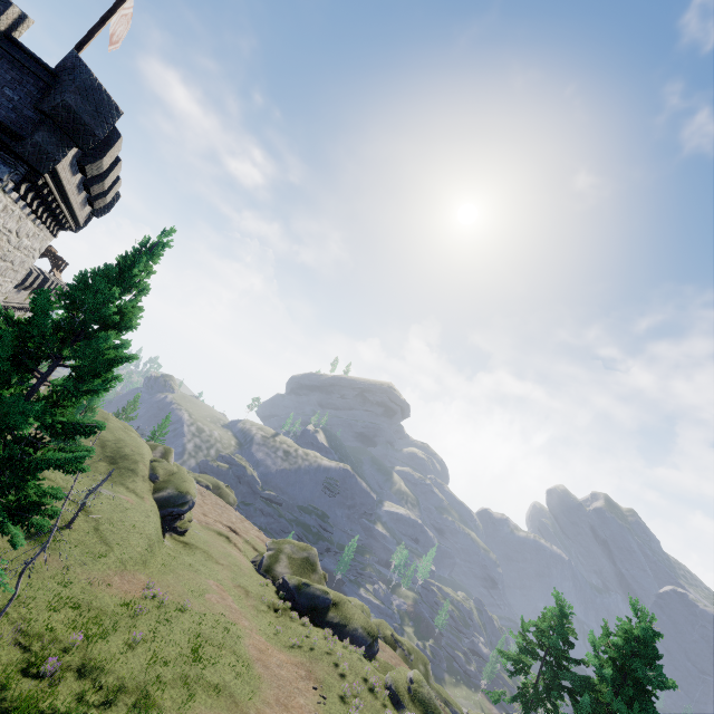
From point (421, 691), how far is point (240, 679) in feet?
42.3

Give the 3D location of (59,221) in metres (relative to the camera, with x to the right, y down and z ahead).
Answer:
(-13.49, -6.15, 16.20)

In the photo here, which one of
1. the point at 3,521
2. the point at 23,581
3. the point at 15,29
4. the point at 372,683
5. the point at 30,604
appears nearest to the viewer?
the point at 3,521

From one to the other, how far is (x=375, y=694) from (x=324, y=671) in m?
3.71

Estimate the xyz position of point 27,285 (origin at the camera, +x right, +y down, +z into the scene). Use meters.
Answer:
(-26.23, -5.73, 28.41)

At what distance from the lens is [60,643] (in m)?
15.6

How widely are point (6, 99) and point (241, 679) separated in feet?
90.4

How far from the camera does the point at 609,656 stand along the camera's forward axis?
65.6 ft

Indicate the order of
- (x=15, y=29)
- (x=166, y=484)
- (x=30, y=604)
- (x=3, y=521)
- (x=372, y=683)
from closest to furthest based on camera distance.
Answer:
(x=3, y=521)
(x=15, y=29)
(x=30, y=604)
(x=372, y=683)
(x=166, y=484)

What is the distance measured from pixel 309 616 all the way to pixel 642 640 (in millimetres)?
26116

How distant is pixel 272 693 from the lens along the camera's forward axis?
2055 centimetres

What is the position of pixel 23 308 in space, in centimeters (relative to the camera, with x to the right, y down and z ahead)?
(-3475, -506, 3725)

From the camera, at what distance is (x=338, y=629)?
104 ft

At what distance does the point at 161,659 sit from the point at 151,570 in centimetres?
1080

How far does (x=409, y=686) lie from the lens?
24953 millimetres

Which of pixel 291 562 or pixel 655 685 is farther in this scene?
pixel 291 562

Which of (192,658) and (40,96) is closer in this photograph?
(40,96)

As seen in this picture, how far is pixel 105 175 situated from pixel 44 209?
8.86 feet

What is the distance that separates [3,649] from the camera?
13.7m

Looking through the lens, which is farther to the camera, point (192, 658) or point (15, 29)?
point (192, 658)

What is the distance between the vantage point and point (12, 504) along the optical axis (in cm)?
979

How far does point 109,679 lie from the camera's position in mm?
14867

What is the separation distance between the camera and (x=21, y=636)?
1475cm
